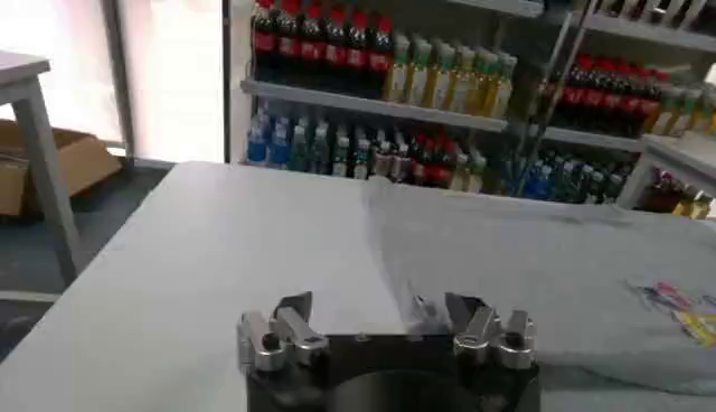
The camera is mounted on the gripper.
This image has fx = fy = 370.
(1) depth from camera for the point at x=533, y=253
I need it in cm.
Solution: 41.3 centimeters.
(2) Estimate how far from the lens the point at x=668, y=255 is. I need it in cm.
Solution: 46.2 centimeters.
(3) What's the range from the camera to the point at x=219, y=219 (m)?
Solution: 0.370 meters.
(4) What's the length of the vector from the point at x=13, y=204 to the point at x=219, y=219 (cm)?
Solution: 152.8 centimeters.
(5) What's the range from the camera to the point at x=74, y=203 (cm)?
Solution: 158.7 centimeters.
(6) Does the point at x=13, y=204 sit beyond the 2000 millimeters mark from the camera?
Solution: No.
